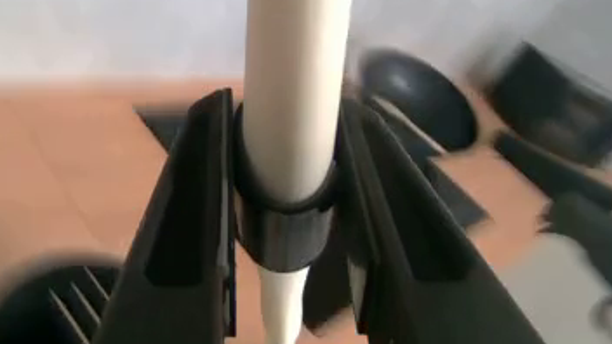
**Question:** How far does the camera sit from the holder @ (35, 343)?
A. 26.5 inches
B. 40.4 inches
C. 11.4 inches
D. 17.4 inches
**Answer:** C.

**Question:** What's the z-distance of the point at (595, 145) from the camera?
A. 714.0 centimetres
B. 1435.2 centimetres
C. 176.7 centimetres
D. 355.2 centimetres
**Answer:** C.

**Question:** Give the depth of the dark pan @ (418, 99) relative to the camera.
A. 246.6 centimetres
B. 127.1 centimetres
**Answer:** B.

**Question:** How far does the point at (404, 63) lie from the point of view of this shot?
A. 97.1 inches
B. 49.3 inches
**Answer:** B.

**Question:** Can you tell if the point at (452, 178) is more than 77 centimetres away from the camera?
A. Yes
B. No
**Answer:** A.

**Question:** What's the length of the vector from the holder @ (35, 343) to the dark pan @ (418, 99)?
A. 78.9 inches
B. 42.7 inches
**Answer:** B.

